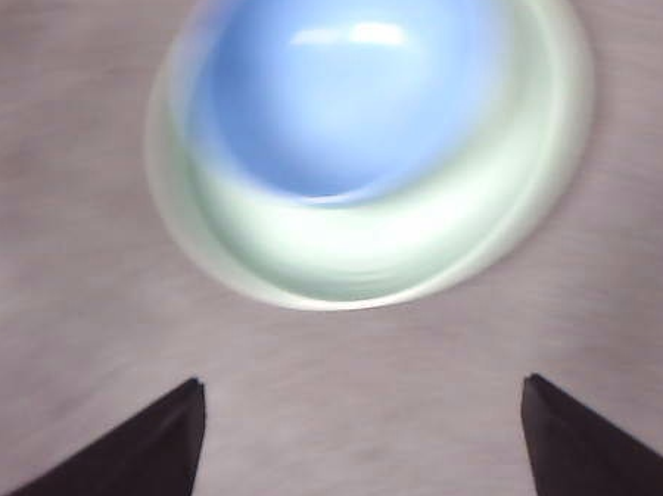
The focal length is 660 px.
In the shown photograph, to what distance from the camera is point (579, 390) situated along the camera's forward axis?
0.922 ft

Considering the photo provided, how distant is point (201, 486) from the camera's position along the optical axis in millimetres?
311

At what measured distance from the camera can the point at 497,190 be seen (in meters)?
0.31

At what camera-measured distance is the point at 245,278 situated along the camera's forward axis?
335 mm

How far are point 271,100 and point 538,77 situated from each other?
0.430 feet

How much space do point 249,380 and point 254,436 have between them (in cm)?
2.6

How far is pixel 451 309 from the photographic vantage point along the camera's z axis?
30.5 cm

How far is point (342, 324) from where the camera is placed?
0.32 meters

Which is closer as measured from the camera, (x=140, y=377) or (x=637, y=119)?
(x=637, y=119)

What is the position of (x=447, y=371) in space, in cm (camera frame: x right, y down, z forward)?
(5.2, 5.6, 29.8)

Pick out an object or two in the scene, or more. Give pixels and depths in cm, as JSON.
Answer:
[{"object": "bowl", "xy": [342, 56], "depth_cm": 34.1}]

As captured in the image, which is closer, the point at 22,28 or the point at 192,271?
the point at 192,271

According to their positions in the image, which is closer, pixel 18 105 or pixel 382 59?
pixel 382 59

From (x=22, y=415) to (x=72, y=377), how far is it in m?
0.03

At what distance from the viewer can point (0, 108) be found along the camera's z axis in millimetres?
404

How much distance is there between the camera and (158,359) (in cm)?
33.5

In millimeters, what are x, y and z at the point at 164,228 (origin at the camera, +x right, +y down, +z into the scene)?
(-88, -10, 355)

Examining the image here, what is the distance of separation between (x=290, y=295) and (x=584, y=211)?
14.3cm
